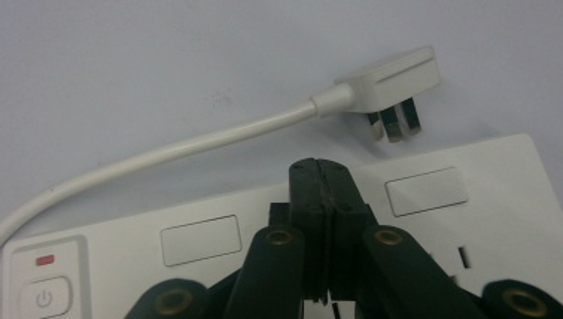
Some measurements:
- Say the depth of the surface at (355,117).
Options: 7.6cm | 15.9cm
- 15.9cm
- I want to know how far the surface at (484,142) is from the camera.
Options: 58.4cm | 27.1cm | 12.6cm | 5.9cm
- 12.6cm
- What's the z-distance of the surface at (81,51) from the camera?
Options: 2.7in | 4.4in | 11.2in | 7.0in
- 7.0in
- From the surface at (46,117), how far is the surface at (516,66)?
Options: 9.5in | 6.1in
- 9.5in
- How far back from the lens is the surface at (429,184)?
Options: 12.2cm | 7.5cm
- 12.2cm
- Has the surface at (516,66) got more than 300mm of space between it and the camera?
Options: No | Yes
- No
